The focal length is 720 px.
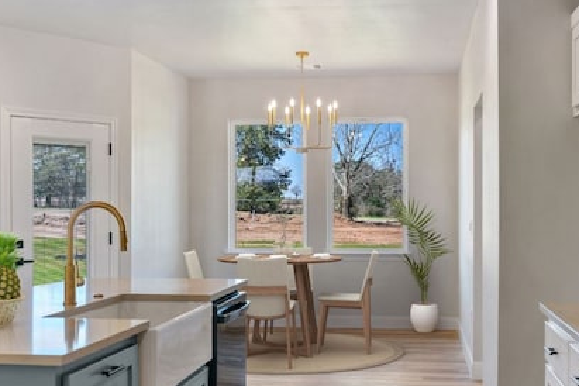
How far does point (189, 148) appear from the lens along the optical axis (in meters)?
7.79

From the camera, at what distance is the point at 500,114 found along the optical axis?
365cm

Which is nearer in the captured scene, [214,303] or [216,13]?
[214,303]

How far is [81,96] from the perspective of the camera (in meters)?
5.95

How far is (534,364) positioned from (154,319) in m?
1.92

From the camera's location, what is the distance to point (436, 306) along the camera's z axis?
7.00 meters

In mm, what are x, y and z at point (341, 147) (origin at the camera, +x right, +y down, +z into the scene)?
(553, -484, 7587)

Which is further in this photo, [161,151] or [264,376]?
[161,151]

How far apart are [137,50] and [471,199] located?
3.10m

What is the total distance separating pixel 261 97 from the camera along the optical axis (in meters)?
7.66

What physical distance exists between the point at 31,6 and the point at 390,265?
423cm

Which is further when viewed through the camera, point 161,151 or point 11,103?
point 161,151

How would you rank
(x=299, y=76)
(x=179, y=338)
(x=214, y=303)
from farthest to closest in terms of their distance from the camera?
(x=299, y=76), (x=214, y=303), (x=179, y=338)

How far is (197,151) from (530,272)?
4.80 m

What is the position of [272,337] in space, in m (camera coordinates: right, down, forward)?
(-0.16, 1.40, 6.95)

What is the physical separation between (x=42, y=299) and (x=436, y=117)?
5193 mm

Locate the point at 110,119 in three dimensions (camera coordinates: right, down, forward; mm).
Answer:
(-1506, -623, 6132)

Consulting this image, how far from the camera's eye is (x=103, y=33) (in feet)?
18.7

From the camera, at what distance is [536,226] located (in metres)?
3.62

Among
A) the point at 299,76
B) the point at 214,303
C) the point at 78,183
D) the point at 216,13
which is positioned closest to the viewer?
the point at 214,303

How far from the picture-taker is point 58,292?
3254 millimetres

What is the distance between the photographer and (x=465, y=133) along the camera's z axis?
610cm

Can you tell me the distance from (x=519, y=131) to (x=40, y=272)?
12.5ft
